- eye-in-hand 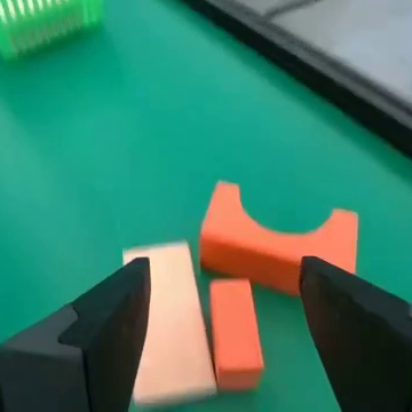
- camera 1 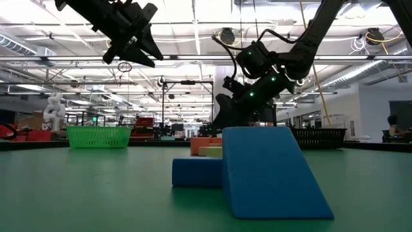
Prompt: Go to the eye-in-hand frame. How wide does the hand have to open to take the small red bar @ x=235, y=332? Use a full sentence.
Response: The span of the small red bar @ x=235, y=332 from edge to edge is 0.6 inches.

